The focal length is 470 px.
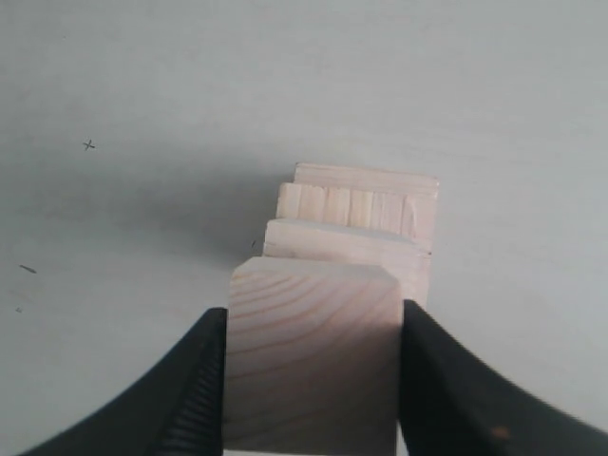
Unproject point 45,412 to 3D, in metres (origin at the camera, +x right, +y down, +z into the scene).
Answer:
(-0.195, 0.154, 0.358)

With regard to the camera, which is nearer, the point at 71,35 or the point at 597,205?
the point at 597,205

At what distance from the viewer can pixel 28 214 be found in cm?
36.2

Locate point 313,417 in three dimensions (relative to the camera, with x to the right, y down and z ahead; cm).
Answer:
(0.2, 4.5, 10.3)

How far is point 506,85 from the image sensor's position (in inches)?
12.87

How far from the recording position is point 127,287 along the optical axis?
0.353 meters

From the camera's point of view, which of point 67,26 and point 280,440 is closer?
point 280,440

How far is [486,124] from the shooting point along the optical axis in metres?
0.328

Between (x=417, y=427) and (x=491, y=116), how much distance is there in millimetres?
275

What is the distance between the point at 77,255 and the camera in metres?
0.357

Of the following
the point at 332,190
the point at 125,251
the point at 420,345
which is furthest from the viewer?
the point at 125,251

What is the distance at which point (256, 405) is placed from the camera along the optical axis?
0.342 feet

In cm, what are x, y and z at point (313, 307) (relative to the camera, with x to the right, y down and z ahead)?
(0.3, 2.2, 10.5)

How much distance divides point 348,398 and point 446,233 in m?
0.245

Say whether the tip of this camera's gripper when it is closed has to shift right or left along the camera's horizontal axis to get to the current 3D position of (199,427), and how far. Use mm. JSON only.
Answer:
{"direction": "left", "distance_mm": 21}

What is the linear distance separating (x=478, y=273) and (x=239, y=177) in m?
0.182

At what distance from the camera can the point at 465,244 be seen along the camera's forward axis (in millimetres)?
328

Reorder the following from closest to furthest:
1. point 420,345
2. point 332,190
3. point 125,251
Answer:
point 420,345
point 332,190
point 125,251

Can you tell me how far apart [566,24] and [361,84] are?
0.472 ft

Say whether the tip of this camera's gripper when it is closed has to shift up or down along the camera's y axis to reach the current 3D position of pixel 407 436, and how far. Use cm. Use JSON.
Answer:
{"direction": "down", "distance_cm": 1.8}

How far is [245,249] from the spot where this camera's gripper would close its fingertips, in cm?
22.7

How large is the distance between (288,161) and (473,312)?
168mm

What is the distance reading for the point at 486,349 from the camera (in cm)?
32.7

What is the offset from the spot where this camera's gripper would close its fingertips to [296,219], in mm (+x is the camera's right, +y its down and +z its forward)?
(-4, -30, 71)

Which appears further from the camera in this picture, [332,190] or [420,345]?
[332,190]

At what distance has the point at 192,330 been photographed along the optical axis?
10.3 cm

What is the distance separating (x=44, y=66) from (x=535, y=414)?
1.311ft
